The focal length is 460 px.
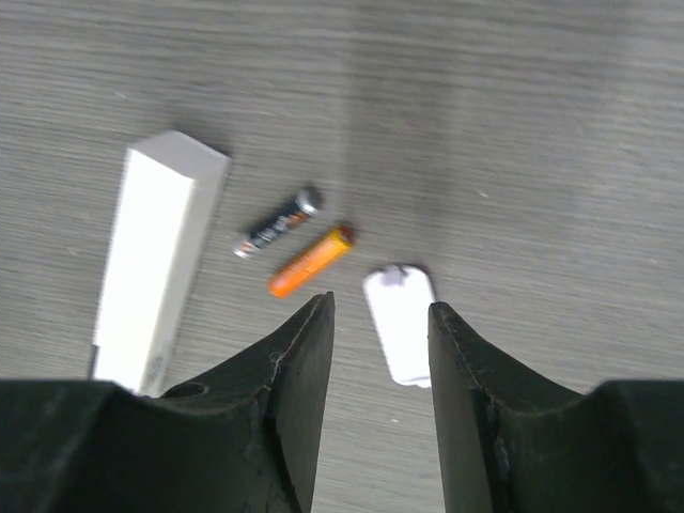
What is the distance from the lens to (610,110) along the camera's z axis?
146 millimetres

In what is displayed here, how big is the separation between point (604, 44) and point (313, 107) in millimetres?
100

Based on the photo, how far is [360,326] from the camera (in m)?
0.211

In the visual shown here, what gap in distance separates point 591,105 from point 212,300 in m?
0.180

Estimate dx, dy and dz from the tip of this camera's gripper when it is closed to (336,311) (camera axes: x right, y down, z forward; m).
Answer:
(-0.014, 0.008, 0.062)

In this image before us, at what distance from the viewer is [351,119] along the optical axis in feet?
0.558

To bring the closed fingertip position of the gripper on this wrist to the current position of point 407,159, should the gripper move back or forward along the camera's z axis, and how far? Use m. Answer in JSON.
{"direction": "forward", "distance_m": 0.022}

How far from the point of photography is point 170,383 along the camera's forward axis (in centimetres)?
26.0

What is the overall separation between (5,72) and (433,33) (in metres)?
0.170

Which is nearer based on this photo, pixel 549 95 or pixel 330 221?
pixel 549 95

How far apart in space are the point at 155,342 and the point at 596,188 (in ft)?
0.637

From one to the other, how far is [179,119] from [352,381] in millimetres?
140

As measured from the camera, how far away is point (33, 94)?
7.83 inches

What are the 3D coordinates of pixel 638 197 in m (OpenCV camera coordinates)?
(0.107, -0.021, 0.155)

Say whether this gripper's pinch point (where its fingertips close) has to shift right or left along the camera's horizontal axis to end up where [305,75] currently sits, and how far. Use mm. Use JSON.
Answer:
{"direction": "left", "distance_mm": 25}

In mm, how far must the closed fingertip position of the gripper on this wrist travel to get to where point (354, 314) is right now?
61

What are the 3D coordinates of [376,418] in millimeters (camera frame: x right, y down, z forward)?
(18, 83, 235)

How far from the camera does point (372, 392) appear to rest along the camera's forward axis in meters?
0.228

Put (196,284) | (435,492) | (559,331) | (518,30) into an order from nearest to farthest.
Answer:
(518,30), (559,331), (196,284), (435,492)

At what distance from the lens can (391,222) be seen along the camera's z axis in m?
0.184

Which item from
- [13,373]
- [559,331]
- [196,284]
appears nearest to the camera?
[559,331]

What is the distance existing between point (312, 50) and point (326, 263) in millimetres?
80

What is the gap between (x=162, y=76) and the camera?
18.1 cm

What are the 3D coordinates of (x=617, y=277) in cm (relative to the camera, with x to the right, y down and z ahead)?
(10.8, 0.8, 17.0)

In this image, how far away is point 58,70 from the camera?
0.627ft

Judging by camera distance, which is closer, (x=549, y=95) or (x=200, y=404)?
(x=200, y=404)

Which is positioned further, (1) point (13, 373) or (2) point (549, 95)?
(1) point (13, 373)
